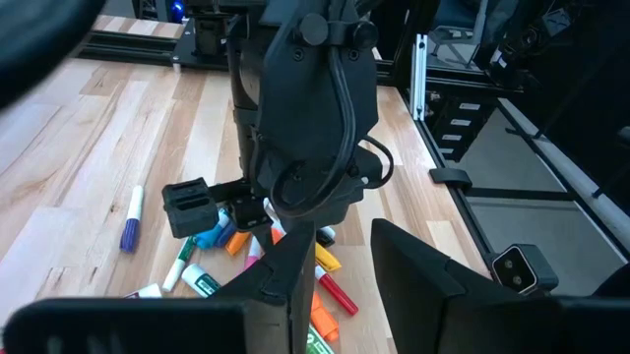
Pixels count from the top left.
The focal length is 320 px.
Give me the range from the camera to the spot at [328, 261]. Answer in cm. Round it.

Roughly 33 cm from the viewpoint.

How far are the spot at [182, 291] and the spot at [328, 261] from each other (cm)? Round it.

Just about 14 cm.

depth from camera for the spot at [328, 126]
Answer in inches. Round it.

I'd estimate 6 in.

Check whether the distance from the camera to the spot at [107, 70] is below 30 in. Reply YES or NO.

YES

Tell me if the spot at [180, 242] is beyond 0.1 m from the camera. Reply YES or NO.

YES

